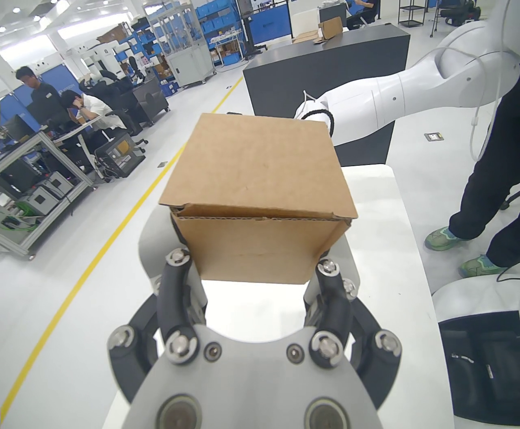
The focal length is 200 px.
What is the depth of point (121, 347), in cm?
6.7
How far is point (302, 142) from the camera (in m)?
0.11
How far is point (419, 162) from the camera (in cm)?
144.2
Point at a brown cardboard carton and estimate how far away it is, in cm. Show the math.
Pixel: (257, 194)
Endpoints: (163, 193), (353, 204)
Apparent span = √((353 - 163)² + (204 - 193)²) = 190 px
Real span ≈ 8.1 cm
Depth = focal length × real span / apparent span = 200 × 8.1 / 190 = 8.5 cm
